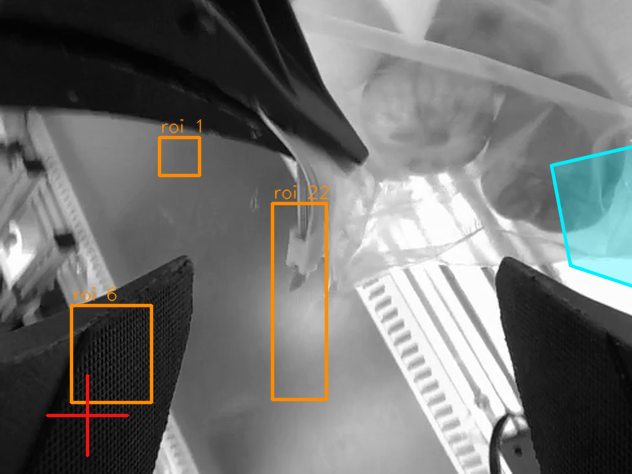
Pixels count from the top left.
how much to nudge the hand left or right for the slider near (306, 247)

Should be 1.3 cm left.

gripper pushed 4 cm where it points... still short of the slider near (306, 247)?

no

